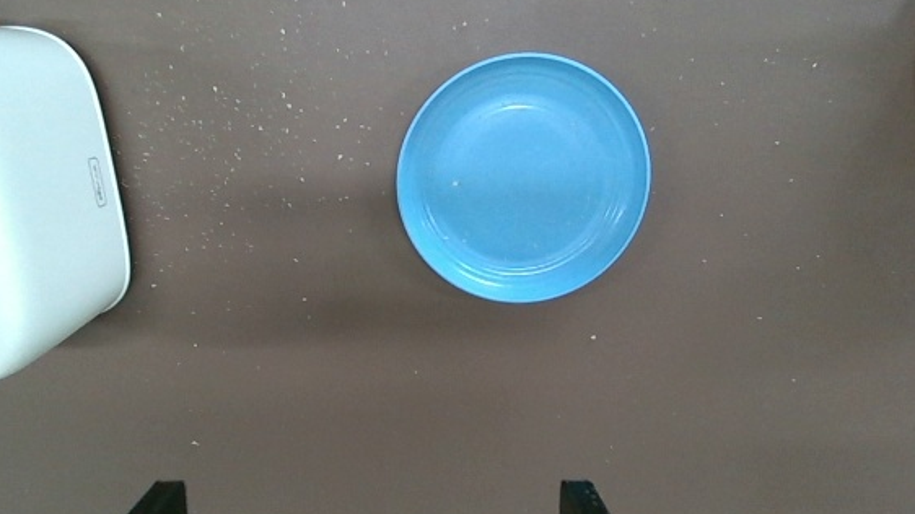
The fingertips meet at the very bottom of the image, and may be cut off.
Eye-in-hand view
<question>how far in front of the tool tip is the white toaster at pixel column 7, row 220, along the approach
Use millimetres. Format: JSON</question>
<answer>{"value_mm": 216}</answer>
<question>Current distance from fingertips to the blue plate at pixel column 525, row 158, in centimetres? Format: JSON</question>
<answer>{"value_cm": 38.0}</answer>
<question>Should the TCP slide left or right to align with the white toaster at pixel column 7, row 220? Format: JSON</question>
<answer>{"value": "left"}</answer>
